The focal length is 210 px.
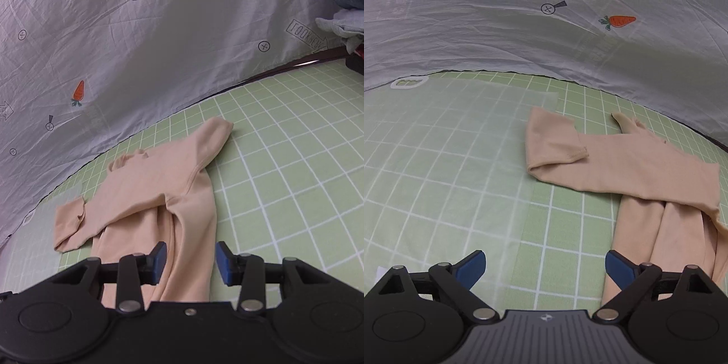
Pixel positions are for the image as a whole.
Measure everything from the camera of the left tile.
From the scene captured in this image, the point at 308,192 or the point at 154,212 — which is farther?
the point at 154,212

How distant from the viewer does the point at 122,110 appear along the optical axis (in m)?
0.49

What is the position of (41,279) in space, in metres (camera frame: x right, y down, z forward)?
(-0.299, 0.196, 0.328)

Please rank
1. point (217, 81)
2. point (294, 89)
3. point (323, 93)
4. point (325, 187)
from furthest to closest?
1. point (217, 81)
2. point (294, 89)
3. point (323, 93)
4. point (325, 187)

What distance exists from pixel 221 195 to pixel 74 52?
1.465 feet

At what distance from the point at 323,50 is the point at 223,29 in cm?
25.5

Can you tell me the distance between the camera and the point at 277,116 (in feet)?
1.02

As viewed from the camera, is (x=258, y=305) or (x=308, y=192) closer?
(x=258, y=305)

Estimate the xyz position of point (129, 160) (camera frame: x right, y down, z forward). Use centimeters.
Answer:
(-10.4, -4.3, 39.8)

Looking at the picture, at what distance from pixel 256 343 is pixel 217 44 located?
49.0 cm

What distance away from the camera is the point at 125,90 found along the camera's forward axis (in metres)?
0.45

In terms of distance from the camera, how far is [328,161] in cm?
21.3

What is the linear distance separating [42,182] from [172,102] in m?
0.49

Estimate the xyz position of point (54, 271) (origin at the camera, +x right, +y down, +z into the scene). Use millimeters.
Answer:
(-248, 166, 320)

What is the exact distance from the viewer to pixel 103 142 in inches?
21.25

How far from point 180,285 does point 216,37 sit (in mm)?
459

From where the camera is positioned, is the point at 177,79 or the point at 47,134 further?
the point at 47,134

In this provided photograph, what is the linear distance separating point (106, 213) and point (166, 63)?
13.45 inches

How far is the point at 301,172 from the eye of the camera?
22.3cm

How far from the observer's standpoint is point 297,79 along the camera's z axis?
36.5cm

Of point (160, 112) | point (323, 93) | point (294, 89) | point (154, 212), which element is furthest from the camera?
point (160, 112)

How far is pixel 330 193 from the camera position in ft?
0.61

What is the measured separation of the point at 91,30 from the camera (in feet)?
1.09
